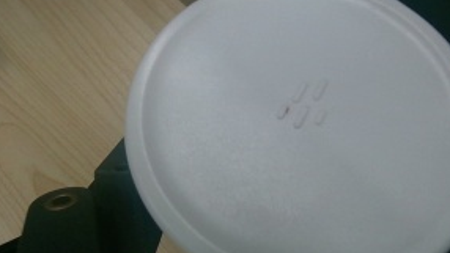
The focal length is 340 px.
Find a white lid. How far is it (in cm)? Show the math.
Position in the image: (307, 140)
Edges: (169, 234), (445, 41)
Span in pixels = √((445 - 169)² + (234 - 41)²) = 337 px
True span ≈ 7.1 cm
Distance = focal length × true span / span in pixels = 340 × 7.1 / 337 = 7.2 cm
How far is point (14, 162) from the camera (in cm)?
20.9
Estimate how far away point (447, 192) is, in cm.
6.3
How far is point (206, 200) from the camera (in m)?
0.063
